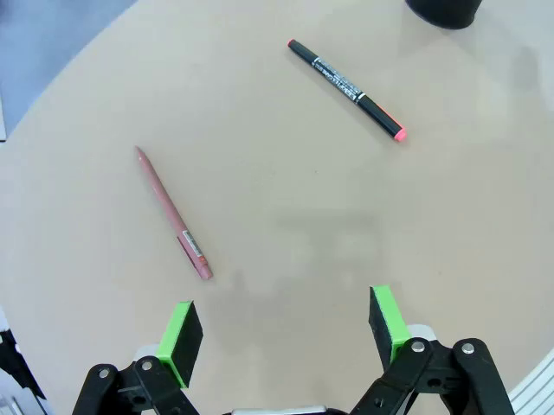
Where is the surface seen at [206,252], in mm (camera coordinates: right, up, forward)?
(-61, -35, 261)

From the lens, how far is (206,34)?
285mm

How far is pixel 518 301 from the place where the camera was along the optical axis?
21.2 cm

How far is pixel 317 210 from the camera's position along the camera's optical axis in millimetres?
250

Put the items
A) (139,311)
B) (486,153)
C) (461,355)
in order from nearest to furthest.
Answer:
(461,355), (486,153), (139,311)

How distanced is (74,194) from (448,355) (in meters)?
0.352

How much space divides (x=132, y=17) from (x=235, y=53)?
16.6 cm

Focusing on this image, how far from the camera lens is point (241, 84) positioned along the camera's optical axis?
272mm

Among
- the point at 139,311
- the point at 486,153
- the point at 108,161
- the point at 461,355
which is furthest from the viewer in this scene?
the point at 108,161

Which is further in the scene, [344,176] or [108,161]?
[108,161]

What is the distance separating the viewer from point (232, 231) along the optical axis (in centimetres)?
25.9

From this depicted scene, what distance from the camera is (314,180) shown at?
253 millimetres

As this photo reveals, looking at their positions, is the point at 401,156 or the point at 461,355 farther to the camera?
the point at 401,156

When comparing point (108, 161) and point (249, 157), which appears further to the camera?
point (108, 161)

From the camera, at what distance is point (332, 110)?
25.6 cm

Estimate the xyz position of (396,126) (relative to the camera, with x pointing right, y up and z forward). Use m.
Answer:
(0.096, 0.070, 0.237)

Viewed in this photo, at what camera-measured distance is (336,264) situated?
0.243 m

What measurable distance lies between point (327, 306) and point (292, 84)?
0.631 ft

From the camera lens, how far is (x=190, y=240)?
0.851 ft

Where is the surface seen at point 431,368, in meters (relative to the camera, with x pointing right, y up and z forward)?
(0.051, -0.052, 0.086)

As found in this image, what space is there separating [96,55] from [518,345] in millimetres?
555

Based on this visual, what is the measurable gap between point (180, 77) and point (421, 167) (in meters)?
0.241

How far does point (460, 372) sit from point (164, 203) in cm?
25.5
